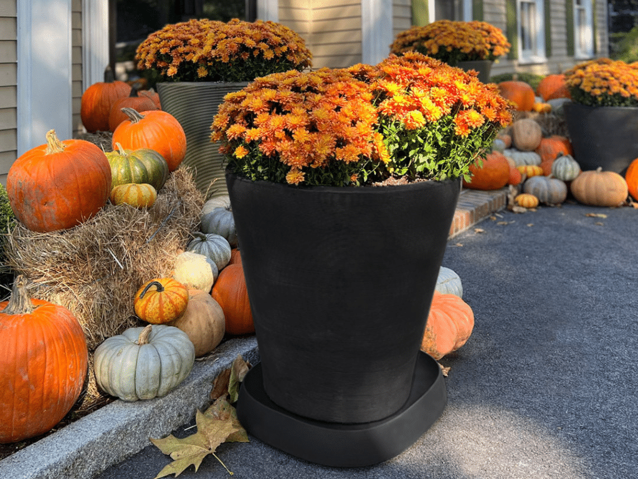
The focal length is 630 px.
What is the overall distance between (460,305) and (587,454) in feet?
2.90

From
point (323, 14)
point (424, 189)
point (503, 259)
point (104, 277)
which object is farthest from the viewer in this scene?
point (323, 14)

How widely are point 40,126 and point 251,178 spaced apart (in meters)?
2.01

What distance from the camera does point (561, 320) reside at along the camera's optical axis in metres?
3.23

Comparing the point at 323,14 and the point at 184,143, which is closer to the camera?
the point at 184,143

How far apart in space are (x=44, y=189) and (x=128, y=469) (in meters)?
1.15

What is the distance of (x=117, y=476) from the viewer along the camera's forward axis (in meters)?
1.99

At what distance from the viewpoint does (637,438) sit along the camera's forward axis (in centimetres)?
215

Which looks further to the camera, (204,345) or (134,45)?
(134,45)

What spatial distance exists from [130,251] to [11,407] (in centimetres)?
82

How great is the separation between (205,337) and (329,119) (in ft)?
3.68

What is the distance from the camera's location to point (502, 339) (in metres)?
3.02

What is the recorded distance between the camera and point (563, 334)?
10.0 ft

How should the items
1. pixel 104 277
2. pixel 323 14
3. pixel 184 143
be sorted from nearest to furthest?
pixel 104 277, pixel 184 143, pixel 323 14

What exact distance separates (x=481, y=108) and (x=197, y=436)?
4.72 ft

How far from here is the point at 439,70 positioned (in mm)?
2146

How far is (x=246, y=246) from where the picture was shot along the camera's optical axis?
2033mm

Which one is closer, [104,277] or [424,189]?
[424,189]

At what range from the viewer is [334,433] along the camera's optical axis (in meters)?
2.01

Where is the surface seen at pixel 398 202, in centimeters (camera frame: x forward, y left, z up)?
(181, -23, 11)

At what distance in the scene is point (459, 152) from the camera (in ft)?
6.63

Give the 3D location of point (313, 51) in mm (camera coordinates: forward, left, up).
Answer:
(6742, 63, 2011)

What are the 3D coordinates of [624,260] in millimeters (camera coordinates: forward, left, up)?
(4234, -2055, -140)
